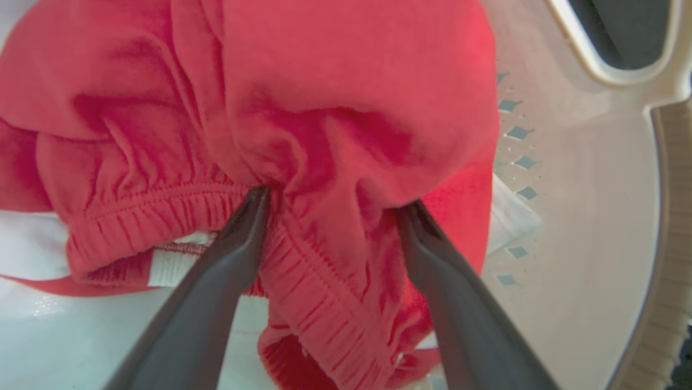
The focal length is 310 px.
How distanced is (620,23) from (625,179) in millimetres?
248

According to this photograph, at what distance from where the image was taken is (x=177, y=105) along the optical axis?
0.299 ft

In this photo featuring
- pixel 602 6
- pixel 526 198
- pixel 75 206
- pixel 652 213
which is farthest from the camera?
pixel 602 6

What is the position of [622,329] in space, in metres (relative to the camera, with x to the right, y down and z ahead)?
(0.091, 0.044, 0.106)

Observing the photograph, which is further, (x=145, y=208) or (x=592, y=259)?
(x=592, y=259)

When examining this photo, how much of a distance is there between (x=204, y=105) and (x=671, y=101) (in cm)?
14.0

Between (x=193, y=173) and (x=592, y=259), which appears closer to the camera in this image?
(x=193, y=173)

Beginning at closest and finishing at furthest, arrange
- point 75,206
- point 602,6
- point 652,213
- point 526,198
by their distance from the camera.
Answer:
point 75,206 < point 652,213 < point 526,198 < point 602,6

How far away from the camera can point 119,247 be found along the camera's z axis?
87 millimetres

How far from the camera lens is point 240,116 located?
8.2 cm

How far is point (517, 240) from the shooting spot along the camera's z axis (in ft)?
0.483

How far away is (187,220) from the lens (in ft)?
0.311

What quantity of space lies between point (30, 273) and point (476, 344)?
153 mm

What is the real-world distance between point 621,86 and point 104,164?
16.7 cm

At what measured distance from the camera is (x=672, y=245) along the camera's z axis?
0.350ft

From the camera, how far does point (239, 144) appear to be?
0.085 meters

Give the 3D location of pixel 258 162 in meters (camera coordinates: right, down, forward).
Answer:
(-0.026, -0.010, 0.090)

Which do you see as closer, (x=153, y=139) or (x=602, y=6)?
(x=153, y=139)

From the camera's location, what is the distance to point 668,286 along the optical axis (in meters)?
0.104

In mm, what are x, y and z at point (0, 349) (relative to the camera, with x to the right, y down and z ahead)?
(-132, 60, 105)

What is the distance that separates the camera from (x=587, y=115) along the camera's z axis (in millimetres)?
113

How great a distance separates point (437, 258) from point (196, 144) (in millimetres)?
78
